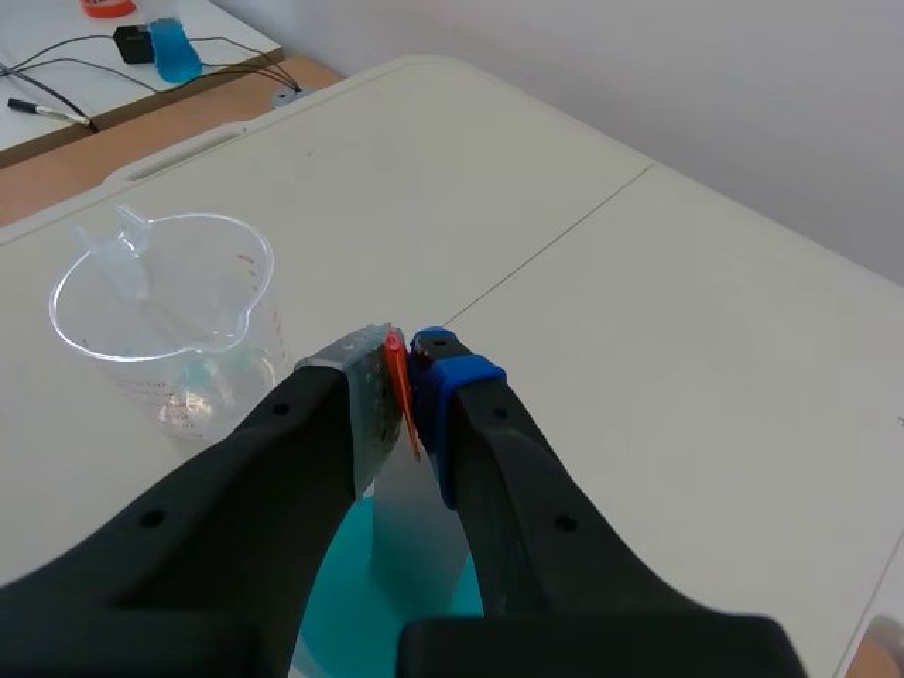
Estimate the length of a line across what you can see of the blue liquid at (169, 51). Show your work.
Actual size ≈ 5.8 cm
Opposite edges: (155, 59), (188, 42)
Apparent size = sqrt((188 - 155)^2 + (59 - 42)^2) = 37 px
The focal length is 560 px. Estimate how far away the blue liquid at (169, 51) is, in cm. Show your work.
Depth = focal length * actual size / apparent size = 560 * 5.8 / 37 = 87.8 cm
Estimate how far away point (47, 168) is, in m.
0.76
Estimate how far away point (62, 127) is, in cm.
79.4
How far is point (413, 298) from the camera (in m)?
0.36
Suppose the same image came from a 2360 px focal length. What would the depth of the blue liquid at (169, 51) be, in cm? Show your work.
Depth = focal length * actual size / apparent size = 2360 * 5.8 / 37 = 369.9 cm
